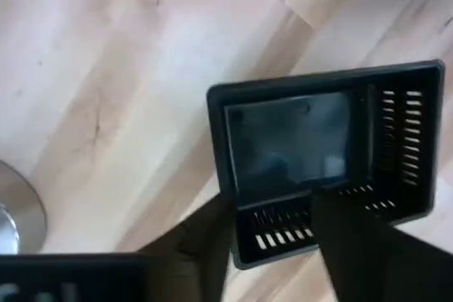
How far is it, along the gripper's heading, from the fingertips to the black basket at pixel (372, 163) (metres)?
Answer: Approx. 0.135 metres.
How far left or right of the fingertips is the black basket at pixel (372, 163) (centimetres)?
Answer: 10.5 centimetres right.
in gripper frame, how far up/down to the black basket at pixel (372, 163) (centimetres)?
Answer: 3.8 centimetres down.
